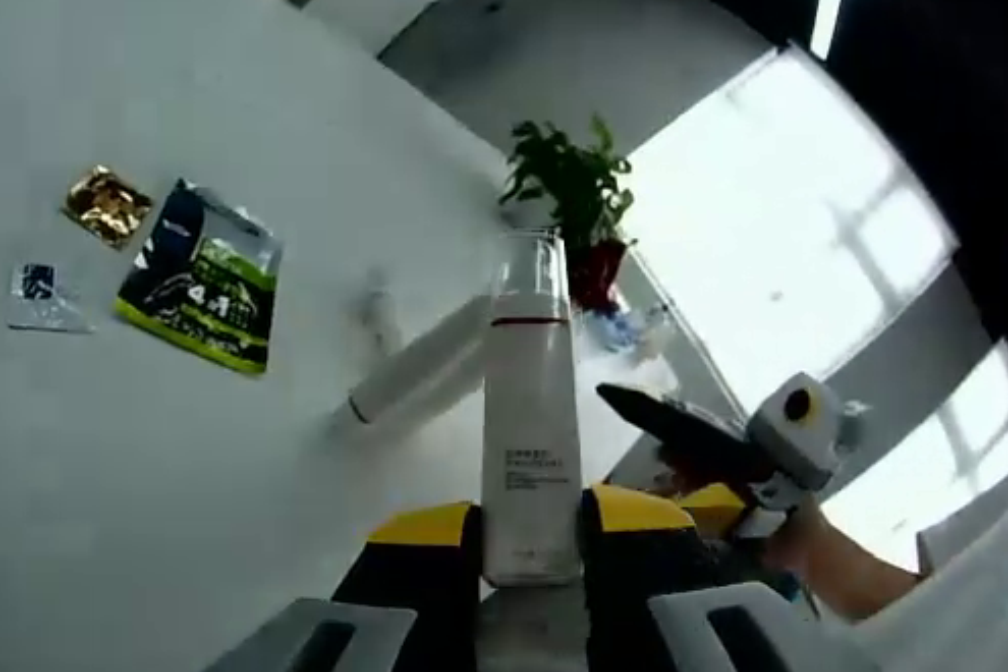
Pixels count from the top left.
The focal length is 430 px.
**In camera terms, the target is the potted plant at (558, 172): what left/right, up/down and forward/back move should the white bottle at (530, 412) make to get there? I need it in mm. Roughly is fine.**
right 82 millimeters / up 331 millimeters / forward 896 millimeters

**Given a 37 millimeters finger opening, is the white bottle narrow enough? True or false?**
true

